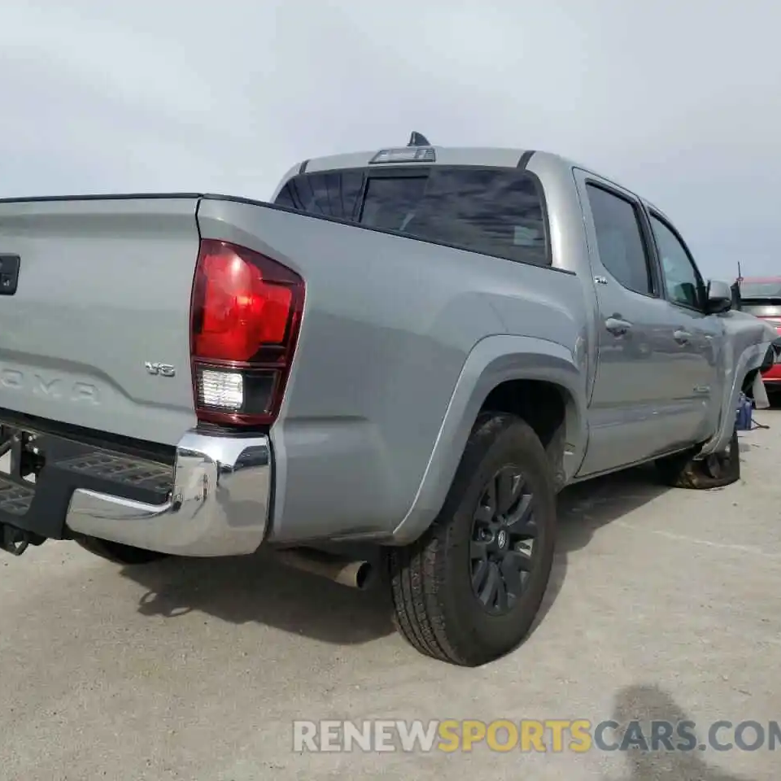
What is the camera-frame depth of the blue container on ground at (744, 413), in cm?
672.7
